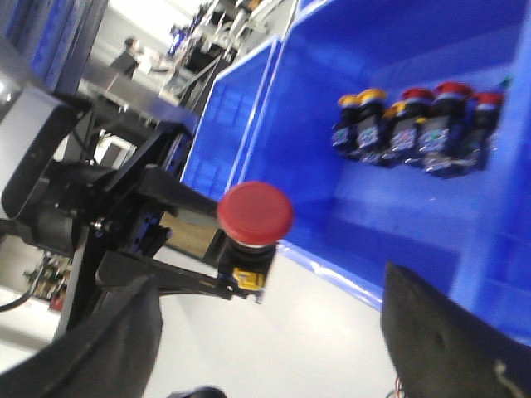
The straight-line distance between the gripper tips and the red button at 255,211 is 90 millimeters.
